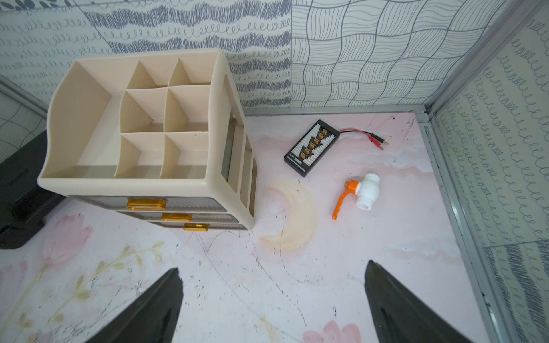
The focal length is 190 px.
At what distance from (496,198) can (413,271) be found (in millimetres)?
222

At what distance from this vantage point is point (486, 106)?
1.336 feet

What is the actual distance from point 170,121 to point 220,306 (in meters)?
0.331

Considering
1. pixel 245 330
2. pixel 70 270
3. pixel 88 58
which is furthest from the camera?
pixel 70 270

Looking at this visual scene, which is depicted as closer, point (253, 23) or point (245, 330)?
point (245, 330)

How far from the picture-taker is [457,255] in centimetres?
37.0

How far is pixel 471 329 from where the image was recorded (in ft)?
1.063

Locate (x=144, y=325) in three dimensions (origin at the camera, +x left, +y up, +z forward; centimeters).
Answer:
(4.6, -5.2, 6.9)

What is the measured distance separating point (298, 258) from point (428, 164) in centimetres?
36.5

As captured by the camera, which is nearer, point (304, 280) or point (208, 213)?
point (208, 213)

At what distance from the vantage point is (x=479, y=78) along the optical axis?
425 mm

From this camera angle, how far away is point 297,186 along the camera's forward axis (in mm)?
457

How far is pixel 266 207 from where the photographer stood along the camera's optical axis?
1.448 ft

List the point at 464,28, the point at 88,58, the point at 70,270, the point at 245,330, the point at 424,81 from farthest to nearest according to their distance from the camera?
1. the point at 424,81
2. the point at 70,270
3. the point at 464,28
4. the point at 245,330
5. the point at 88,58

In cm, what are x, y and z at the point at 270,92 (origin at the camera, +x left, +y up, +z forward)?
(0.4, 19.6, 53.1)

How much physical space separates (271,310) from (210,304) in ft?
0.389

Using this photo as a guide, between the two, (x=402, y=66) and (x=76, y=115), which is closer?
(x=76, y=115)

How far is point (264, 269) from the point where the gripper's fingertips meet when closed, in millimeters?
325

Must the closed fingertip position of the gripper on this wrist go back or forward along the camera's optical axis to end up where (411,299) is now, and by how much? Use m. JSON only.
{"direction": "back", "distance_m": 0.025}

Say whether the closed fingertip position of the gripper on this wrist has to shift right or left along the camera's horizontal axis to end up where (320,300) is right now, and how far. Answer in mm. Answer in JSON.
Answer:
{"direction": "right", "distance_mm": 90}

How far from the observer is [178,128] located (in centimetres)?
23.9

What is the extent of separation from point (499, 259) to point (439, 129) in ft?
0.997

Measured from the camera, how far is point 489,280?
365mm

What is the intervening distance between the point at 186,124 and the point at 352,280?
0.384m

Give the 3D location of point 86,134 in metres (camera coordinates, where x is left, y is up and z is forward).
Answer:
(0.251, 0.043, 0.260)

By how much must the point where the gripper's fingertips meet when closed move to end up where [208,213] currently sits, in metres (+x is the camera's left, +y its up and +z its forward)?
(0.094, -0.012, 0.191)

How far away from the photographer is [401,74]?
0.467m
